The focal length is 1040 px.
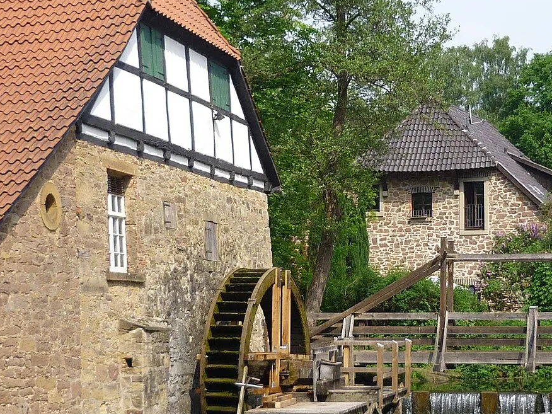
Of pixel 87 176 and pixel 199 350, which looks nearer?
pixel 87 176

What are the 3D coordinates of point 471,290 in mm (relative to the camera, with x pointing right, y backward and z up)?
(5535, -29229, -2358)

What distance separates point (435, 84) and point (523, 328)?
6104 millimetres

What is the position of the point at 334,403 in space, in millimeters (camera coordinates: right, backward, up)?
(875, -15353, -2913)

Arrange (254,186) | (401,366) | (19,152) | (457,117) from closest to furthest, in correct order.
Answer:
(19,152) → (254,186) → (401,366) → (457,117)

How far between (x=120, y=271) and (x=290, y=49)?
495 inches

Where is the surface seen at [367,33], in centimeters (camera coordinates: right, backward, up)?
(216, -2447, 405)

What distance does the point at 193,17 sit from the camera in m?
15.4

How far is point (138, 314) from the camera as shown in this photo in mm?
13493

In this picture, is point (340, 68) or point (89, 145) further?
point (340, 68)

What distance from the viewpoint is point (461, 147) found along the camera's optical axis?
1236 inches

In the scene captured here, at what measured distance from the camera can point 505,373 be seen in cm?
2235

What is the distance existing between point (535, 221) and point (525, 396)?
11944mm

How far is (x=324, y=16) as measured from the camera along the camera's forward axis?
25268 millimetres

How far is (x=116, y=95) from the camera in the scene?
512 inches

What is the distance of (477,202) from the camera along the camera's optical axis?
3113 centimetres

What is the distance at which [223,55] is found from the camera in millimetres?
16316

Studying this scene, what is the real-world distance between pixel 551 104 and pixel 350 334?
99.0ft

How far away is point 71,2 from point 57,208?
3107 mm

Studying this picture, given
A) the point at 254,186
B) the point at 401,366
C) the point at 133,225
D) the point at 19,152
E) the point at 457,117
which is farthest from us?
the point at 457,117

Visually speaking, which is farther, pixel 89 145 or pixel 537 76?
pixel 537 76

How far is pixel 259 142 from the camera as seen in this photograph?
700 inches

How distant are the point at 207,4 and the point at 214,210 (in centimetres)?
1140
